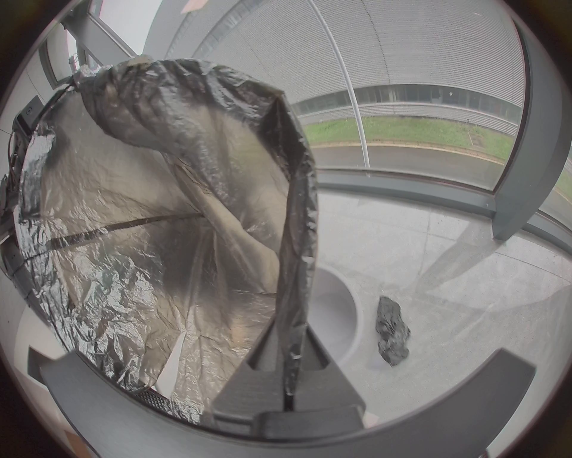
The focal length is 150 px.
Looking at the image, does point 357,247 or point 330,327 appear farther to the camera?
point 357,247

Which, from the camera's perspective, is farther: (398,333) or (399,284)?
(399,284)

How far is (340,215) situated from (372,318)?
15.38 inches

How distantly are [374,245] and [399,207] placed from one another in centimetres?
18.2

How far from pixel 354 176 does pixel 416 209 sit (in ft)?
0.917

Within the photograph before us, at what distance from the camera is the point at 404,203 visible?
1.604 ft

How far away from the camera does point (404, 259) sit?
16.29 inches

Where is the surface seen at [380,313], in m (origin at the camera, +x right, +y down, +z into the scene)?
(0.257, 0.226, 0.348)

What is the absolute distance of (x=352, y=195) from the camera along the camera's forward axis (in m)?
0.620

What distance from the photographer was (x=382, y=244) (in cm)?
47.2

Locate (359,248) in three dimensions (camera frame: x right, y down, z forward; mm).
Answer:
(259, 65, 507)

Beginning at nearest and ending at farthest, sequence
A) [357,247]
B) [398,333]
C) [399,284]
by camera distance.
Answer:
1. [398,333]
2. [399,284]
3. [357,247]

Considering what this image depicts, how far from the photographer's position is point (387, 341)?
0.960ft

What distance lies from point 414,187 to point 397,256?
264 mm

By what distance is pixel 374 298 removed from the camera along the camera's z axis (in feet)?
1.348

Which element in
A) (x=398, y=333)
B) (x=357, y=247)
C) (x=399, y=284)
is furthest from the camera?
(x=357, y=247)

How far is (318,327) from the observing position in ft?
1.400

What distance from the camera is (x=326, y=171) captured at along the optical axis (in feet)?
2.306

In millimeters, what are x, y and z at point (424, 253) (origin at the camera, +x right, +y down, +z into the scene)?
(442, 76, 385)

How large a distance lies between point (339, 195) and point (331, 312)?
46.9 cm

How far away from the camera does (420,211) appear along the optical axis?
445 millimetres

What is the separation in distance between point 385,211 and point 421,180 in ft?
0.617
